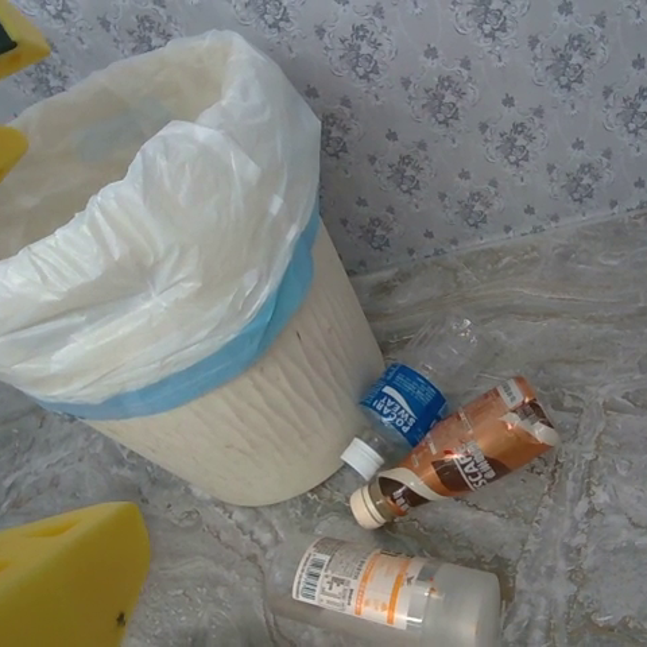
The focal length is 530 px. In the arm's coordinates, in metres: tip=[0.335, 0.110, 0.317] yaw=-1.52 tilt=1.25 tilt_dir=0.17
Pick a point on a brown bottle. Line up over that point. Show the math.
Brown bottle: at (468, 450)
Where the gripper would land: below the picture
Offset right in the picture ≈ -0.036 m
Offset up in the picture ≈ 0.160 m
Picture right, in the arm's axes = (cos(yaw), sin(yaw)) = (cos(-1.52), sin(-1.52)) = (0.051, -0.999)
Picture up, in the arm's axes = (-sin(yaw), cos(yaw)) = (0.999, 0.051)
Move = offset right * picture right + offset up * picture up = -0.036 * (0.051, -0.999) + 0.160 * (0.999, 0.051) = (0.158, 0.044) m
Goal = tip + move = (0.335, 0.110) + (0.158, 0.044) = (0.493, 0.154) m
Length of the move = sqrt(0.158^2 + 0.044^2) = 0.164 m
Lined up before moving (within 0.02 m)? 0.164 >= 0.02, so no
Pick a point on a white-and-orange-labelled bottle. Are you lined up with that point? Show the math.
White-and-orange-labelled bottle: at (391, 593)
Where the gripper would land: below the picture
Offset right in the picture ≈ -0.093 m
Offset up in the picture ≈ 0.070 m
Picture right, in the arm's axes = (cos(yaw), sin(yaw)) = (cos(-1.52), sin(-1.52)) = (0.051, -0.999)
Picture up, in the arm's axes = (-sin(yaw), cos(yaw)) = (0.999, 0.051)
Move = offset right * picture right + offset up * picture up = -0.093 * (0.051, -0.999) + 0.070 * (0.999, 0.051) = (0.065, 0.096) m
Goal = tip + move = (0.335, 0.110) + (0.065, 0.096) = (0.400, 0.206) m
Length of the move = sqrt(0.065^2 + 0.096^2) = 0.116 m
Lined up (within 0.02 m)? 0.116 >= 0.02, so no
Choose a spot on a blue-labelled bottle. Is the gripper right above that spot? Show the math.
Blue-labelled bottle: at (406, 402)
Where the gripper would land: below the picture
Offset right in the picture ≈ -0.079 m
Offset up in the picture ≈ 0.207 m
Picture right, in the arm's axes = (cos(yaw), sin(yaw)) = (cos(-1.52), sin(-1.52)) = (0.051, -0.999)
Picture up, in the arm's axes = (-sin(yaw), cos(yaw)) = (0.999, 0.051)
Move = offset right * picture right + offset up * picture up = -0.079 * (0.051, -0.999) + 0.207 * (0.999, 0.051) = (0.203, 0.089) m
Goal = tip + move = (0.335, 0.110) + (0.203, 0.089) = (0.538, 0.199) m
Length of the move = sqrt(0.203^2 + 0.089^2) = 0.222 m
Lined up (within 0.02 m)? 0.222 >= 0.02, so no
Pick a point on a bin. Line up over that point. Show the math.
Bin: at (223, 405)
Where the gripper would land: below the picture
Offset right in the picture ≈ -0.171 m
Offset up in the picture ≈ 0.163 m
Picture right, in the arm's axes = (cos(yaw), sin(yaw)) = (cos(-1.52), sin(-1.52)) = (0.051, -0.999)
Picture up, in the arm's axes = (-sin(yaw), cos(yaw)) = (0.999, 0.051)
Move = offset right * picture right + offset up * picture up = -0.171 * (0.051, -0.999) + 0.163 * (0.999, 0.051) = (0.154, 0.179) m
Goal = tip + move = (0.335, 0.110) + (0.154, 0.179) = (0.489, 0.289) m
Length of the move = sqrt(0.154^2 + 0.179^2) = 0.236 m
Lined up before moving (within 0.02 m)? 0.236 >= 0.02, so no
